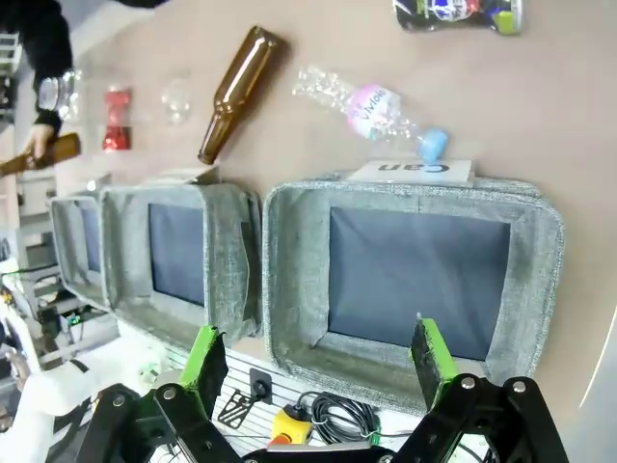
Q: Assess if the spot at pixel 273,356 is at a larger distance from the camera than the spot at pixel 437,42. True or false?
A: True.
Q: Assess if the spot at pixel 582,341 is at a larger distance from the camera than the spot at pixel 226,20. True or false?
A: False.
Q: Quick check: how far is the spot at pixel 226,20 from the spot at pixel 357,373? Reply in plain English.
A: My estimate is 511 millimetres.
